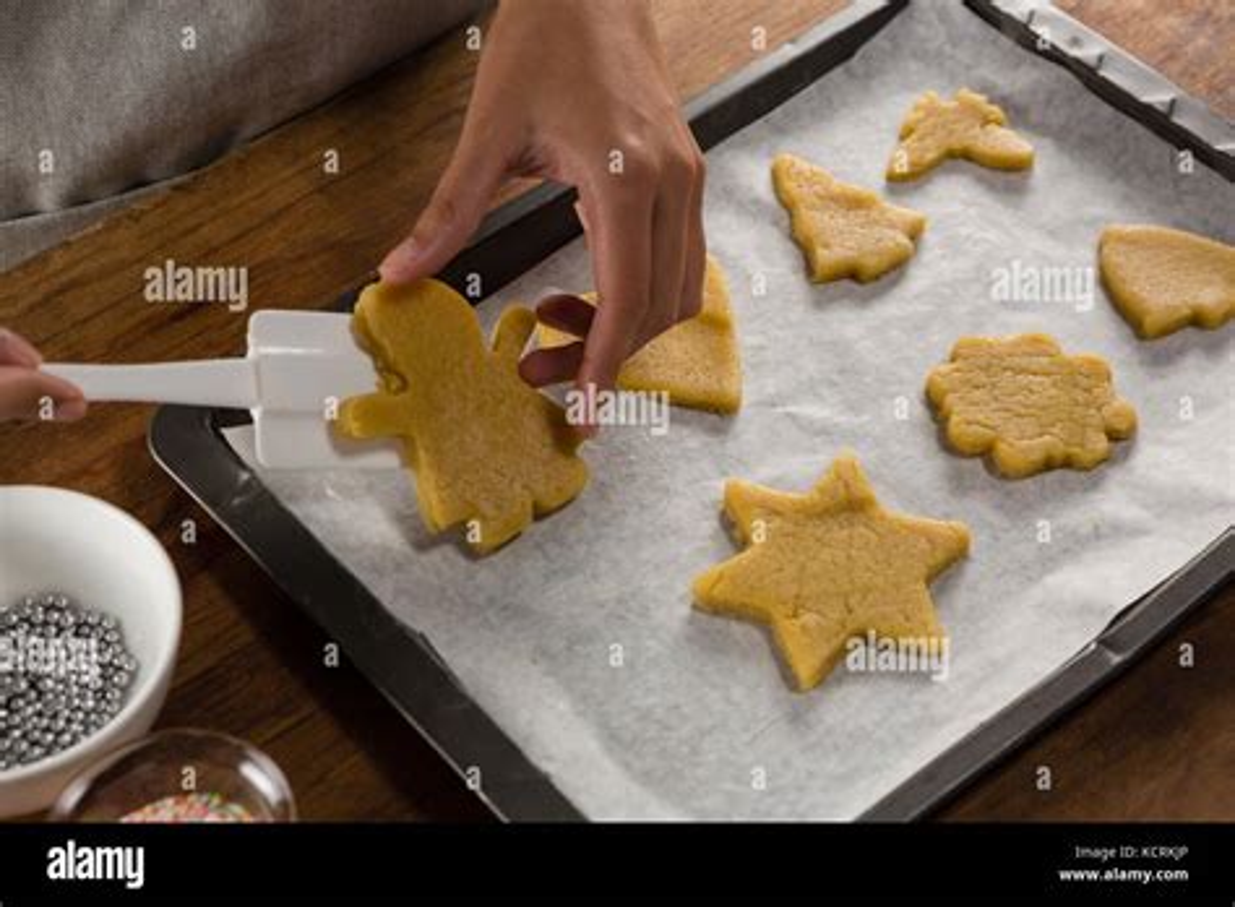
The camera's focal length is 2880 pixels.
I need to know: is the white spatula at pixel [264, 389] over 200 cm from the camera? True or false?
False.

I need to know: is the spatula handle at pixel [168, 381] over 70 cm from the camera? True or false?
True.

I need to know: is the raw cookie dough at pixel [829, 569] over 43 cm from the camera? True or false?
True.

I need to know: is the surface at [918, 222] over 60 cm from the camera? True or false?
True.

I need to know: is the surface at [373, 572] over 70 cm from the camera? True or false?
True.

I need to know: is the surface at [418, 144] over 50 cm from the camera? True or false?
True.

